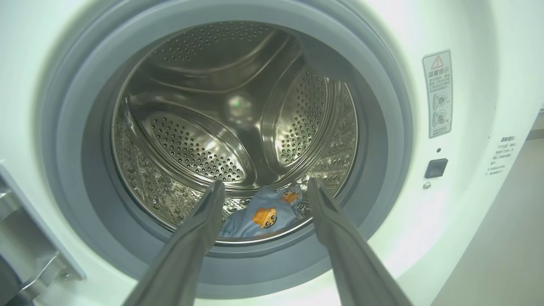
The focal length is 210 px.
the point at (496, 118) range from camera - 19 centimetres
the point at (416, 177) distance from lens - 23 centimetres
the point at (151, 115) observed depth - 49 centimetres
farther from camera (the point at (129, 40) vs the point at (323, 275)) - The point at (323, 275)
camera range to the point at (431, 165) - 22 centimetres
